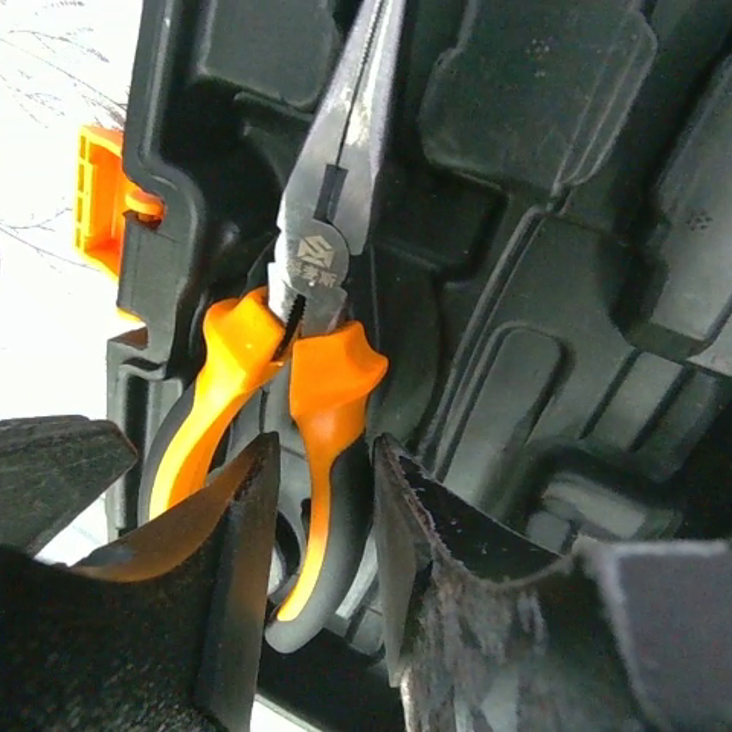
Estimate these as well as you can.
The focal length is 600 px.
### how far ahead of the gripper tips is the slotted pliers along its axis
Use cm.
~1.0 cm

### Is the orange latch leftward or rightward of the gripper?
Left

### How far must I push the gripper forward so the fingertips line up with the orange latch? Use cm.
~6.3 cm

